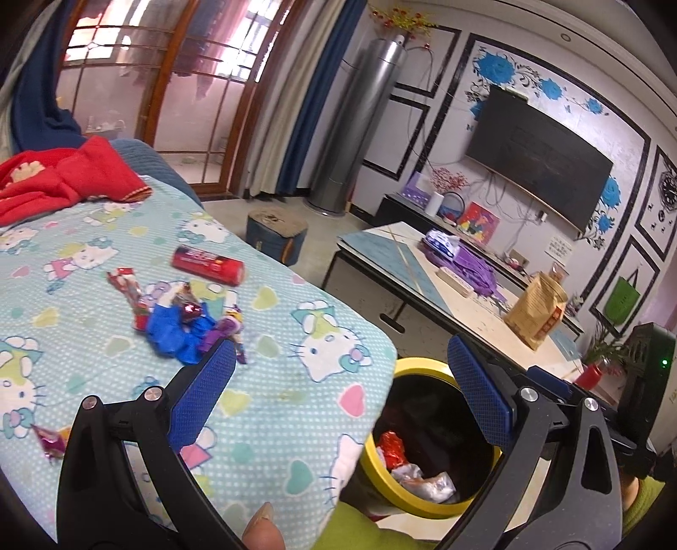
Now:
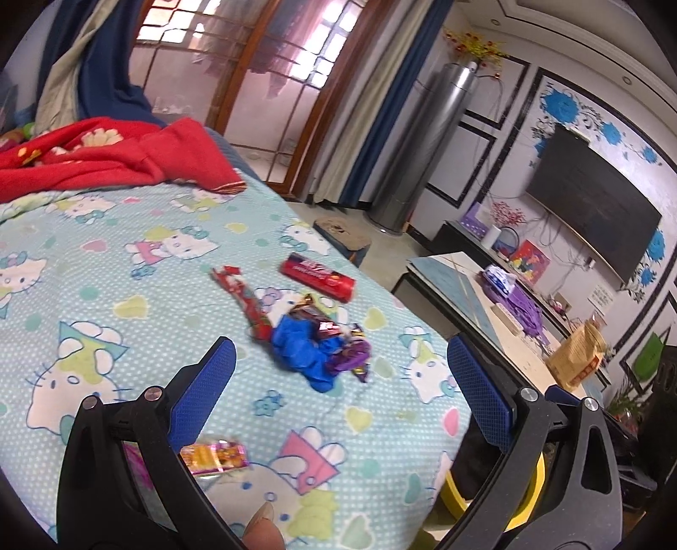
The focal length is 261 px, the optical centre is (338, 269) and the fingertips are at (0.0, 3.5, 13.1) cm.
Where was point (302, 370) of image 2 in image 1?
[174, 354]
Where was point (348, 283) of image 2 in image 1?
[234, 265]
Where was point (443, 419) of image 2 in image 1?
[340, 397]
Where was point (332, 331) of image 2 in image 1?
[194, 312]
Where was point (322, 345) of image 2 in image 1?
[195, 328]
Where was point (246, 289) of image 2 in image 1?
[132, 286]
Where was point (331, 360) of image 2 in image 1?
[203, 343]
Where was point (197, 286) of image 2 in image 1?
[96, 290]
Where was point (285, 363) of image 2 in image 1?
[158, 349]
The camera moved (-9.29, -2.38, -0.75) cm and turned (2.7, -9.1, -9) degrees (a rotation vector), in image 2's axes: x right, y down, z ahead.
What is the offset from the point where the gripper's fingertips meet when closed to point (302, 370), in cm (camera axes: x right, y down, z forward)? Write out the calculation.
Match in image 1: (174, 354)
Lens distortion: too large to triangulate
Estimated depth ~ 21.7 cm
Right of the camera ~ -3.1 cm
Down from the camera ~ 8.9 cm
From the fingertips = (right, down, depth) - fingertips = (-3.1, 8.9, 21.7) - (0.0, 3.5, 13.1) = (-3.1, 5.4, 8.6) cm
Between the fingers? no
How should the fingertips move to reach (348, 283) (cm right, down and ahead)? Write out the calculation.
Match in image 1: (234, 265)
Lens distortion: too large to triangulate
Estimated depth ~ 32.9 cm
Right of the camera = (x - centre x) * depth / focal length = (348 - 338) * 32.9 / 261 = 1.3 cm
Down from the camera = (y - centre y) * depth / focal length = (283 - 269) * 32.9 / 261 = 1.8 cm
From the fingertips = (right, down, depth) - fingertips = (1.3, 1.8, 32.9) - (0.0, 3.5, 13.1) = (1.3, -1.7, 19.8) cm
Between the fingers? no
